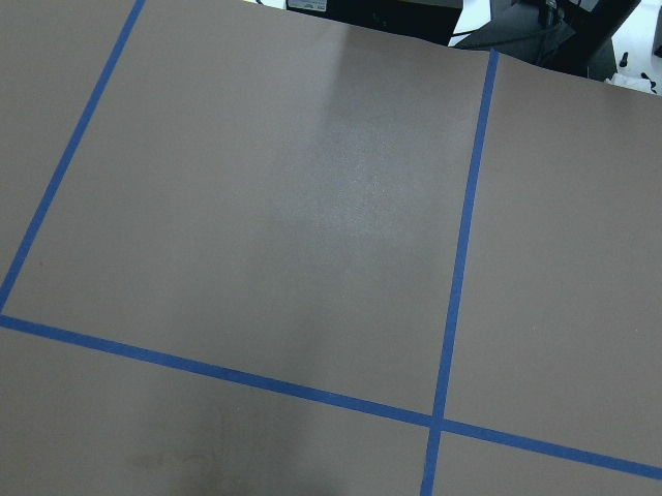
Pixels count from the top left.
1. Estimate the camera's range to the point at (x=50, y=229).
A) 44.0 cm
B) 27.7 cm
A)
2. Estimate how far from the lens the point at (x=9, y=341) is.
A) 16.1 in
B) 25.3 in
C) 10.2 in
A)
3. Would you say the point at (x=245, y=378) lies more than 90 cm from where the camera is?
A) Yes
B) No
B)
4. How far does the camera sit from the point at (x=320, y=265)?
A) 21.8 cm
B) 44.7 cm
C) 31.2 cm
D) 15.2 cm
B)
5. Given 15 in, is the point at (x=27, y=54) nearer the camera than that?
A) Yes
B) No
B)
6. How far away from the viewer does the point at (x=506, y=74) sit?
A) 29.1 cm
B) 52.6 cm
B)
